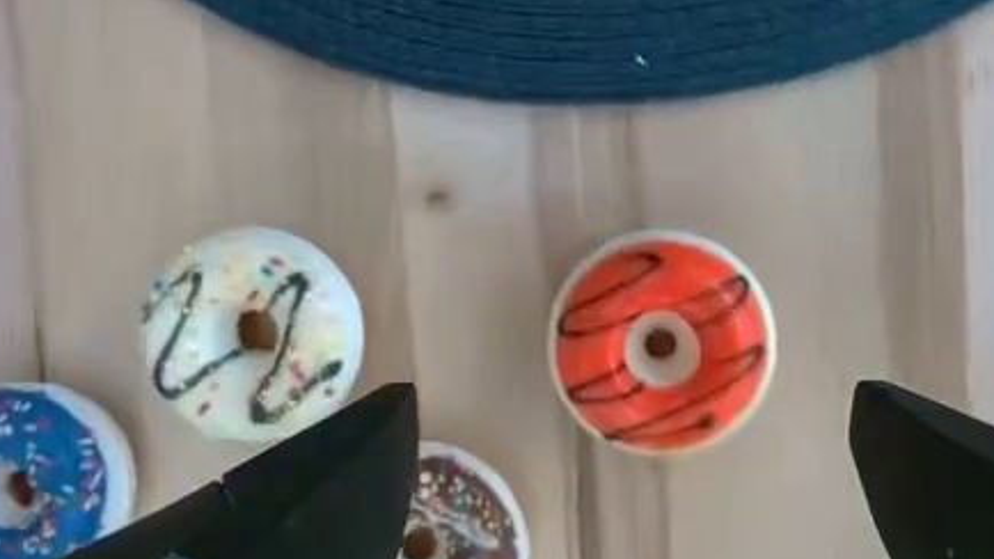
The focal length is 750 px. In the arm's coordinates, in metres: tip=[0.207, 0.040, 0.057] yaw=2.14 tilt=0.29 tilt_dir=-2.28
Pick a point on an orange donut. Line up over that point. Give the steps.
Orange donut: at (660, 342)
Going straight down, the gripper lands at: (654, 368)
Error right in the picture ≈ 0.002 m
Error up in the picture ≈ 0.006 m
Picture right, in the arm's axes = (cos(yaw), sin(yaw)) = (cos(2.14), sin(2.14)) = (-0.539, 0.842)
Picture up, in the arm's axes = (-sin(yaw), cos(yaw)) = (-0.842, -0.539)
Move = error right × picture right + error up × picture up = 0.002 × (-0.539, 0.842) + 0.006 × (-0.842, -0.539) = (-0.006, -0.002) m
New position = tip + move = (0.207, 0.040) + (-0.006, -0.002) = (0.201, 0.038) m
Length of the move = √((-0.006)² + (-0.002)²) = 0.006 m
Already lined up (within 0.02 m)? 0.006 < 0.02, so yes
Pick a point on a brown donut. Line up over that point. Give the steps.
Brown donut: at (452, 541)
Going straight down, the gripper lands at: (654, 368)
Error right in the picture ≈ -0.044 m
Error up in the picture ≈ -0.039 m
Picture right, in the arm's axes = (cos(yaw), sin(yaw)) = (cos(2.14), sin(2.14)) = (-0.539, 0.842)
Picture up, in the arm's axes = (-sin(yaw), cos(yaw)) = (-0.842, -0.539)
Move = error right × picture right + error up × picture up = -0.044 × (-0.539, 0.842) + (-0.039) × (-0.842, -0.539) = (0.057, -0.016) m
New position = tip + move = (0.207, 0.040) + (0.057, -0.016) = (0.264, 0.024) m
Length of the move = √(0.057² + (-0.016)²) = 0.059 m
Already lined up (within 0.02 m)? 0.059 ≥ 0.02, so no
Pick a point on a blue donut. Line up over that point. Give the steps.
Blue donut: at (21, 477)
Going straight down, the gripper lands at: (654, 368)
Error right in the picture ≈ -0.145 m
Error up in the picture ≈ -0.027 m
Picture right, in the arm's axes = (cos(yaw), sin(yaw)) = (cos(2.14), sin(2.14)) = (-0.539, 0.842)
Picture up, in the arm's axes = (-sin(yaw), cos(yaw)) = (-0.842, -0.539)
Move = error right × picture right + error up × picture up = -0.145 × (-0.539, 0.842) + (-0.027) × (-0.842, -0.539) = (0.101, -0.108) m
New position = tip + move = (0.207, 0.040) + (0.101, -0.108) = (0.308, -0.068) m
Length of the move = √(0.101² + (-0.108)²) = 0.148 m
Already lined up (within 0.02 m)? 0.148 ≥ 0.02, so no
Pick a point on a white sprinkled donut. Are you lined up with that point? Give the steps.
White sprinkled donut: at (248, 331)
Going straight down, the gripper lands at: (654, 368)
Error right in the picture ≈ -0.093 m
Error up in the picture ≈ 0.007 m
Picture right, in the arm's axes = (cos(yaw), sin(yaw)) = (cos(2.14), sin(2.14)) = (-0.539, 0.842)
Picture up, in the arm's axes = (-sin(yaw), cos(yaw)) = (-0.842, -0.539)
Move = error right × picture right + error up × picture up = -0.093 × (-0.539, 0.842) + 0.007 × (-0.842, -0.539) = (0.044, -0.082) m
New position = tip + move = (0.207, 0.040) + (0.044, -0.082) = (0.251, -0.042) m
Length of the move = √(0.044² + (-0.082)²) = 0.093 m
Lined up (within 0.02 m)? 0.093 ≥ 0.02, so no
